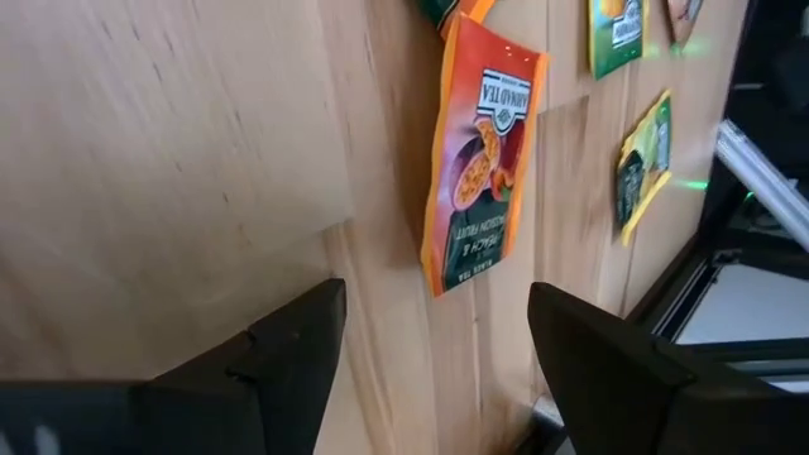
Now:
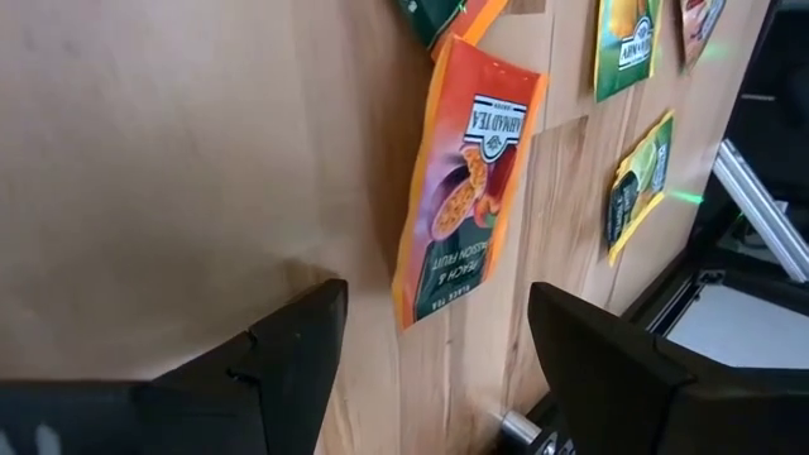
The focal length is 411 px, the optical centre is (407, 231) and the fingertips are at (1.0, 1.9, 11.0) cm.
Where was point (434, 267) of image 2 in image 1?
[458, 237]
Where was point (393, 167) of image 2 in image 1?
[414, 143]
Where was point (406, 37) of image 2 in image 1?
[417, 19]
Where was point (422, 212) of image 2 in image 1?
[444, 182]
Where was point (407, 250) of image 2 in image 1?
[433, 219]
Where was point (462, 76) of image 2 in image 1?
[470, 52]
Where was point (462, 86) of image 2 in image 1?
[471, 61]
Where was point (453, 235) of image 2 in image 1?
[473, 206]
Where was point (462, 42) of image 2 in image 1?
[468, 19]
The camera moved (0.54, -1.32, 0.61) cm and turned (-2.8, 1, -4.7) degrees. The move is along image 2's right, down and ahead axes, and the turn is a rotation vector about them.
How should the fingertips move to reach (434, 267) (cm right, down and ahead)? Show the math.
Same point in image 1: (458, 237)
Lens distortion: small
Corrected for the turn = (458, 237) rotated by (2.8, -1, 4.7) degrees = (451, 221)
Shift in y = 221 - 267 = -46 px
Pixels from centre = 221 - 231 = -10 px
Depth = (focal length * move down - pixels from centre * move ahead) / shift = (411 * (-1.32) - (-10) * 0.61) / (-46) = (-542.52 - (-6.1)) / (-46) = -536.42 / (-46) = 11.7 cm
Right of the camera = (x - centre x) * depth / focal length = (434 - 407) * 11.7 / 411 = 0.8 cm
Down from the camera = (y - centre y) * depth / focal length = (267 - 231) * 11.7 / 411 = 1.0 cm
From the fingertips = (right, down, depth) - fingertips = (0.8, 1.0, 11.7) - (1.0, 1.9, 11.0) = (-0.2, -0.9, 0.7) cm
Between the fingers? maybe
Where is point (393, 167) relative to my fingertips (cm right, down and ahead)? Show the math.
Same point in image 1: (414, 143)
Lens distortion: small
Corrected for the turn = (414, 143) rotated by (2.8, -1, 4.7) degrees = (415, 122)
Shift in y = 122 - 167 = -45 px
Pixels from centre = 122 - 231 = -109 px
Depth = (focal length * move down - pixels from centre * move ahead) / shift = (411 * (-1.32) - (-109) * 0.61) / (-45) = (-542.52 - (-66.49)) / (-45) = -476.03 / (-45) = 10.6 cm
Right of the camera = (x - centre x) * depth / focal length = (393 - 407) * 10.6 / 411 = -0.4 cm
Down from the camera = (y - centre y) * depth / focal length = (167 - 231) * 10.6 / 411 = -1.7 cm
From the fingertips = (right, down, depth) - fingertips = (-0.4, -1.7, 10.6) - (1.0, 1.9, 11.0) = (-1.4, -3.6, -0.4) cm
Between the fingers? no
